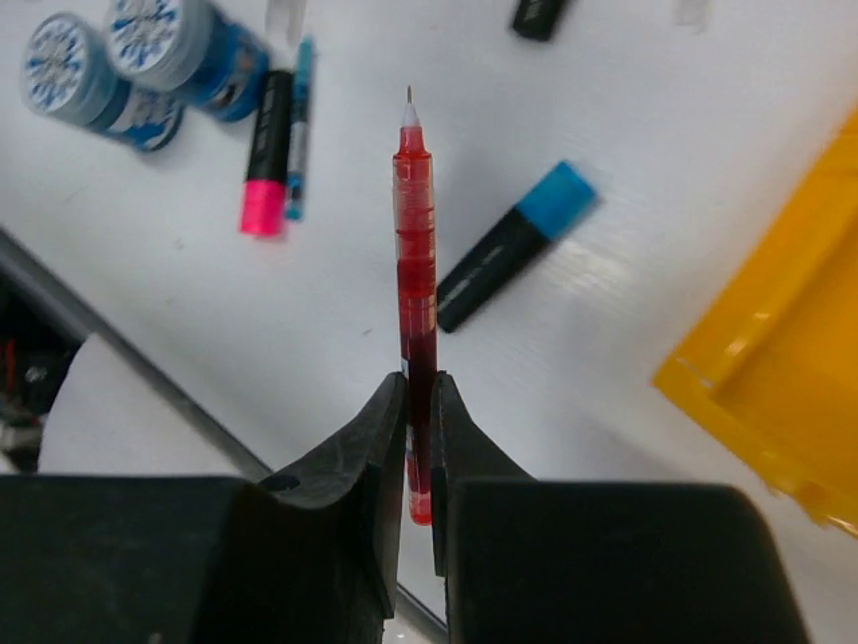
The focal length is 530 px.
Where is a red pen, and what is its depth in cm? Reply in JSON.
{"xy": [412, 161], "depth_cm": 11.8}
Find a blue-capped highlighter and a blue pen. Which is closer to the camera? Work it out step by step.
Blue-capped highlighter: at (555, 204), depth ≈ 25.3 cm
Blue pen: at (296, 167), depth ≈ 32.3 cm
Comparison: 25.3 < 32.3
Closer: blue-capped highlighter
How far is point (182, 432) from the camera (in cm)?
35.0
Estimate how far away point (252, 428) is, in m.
0.34
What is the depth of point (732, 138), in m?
0.24
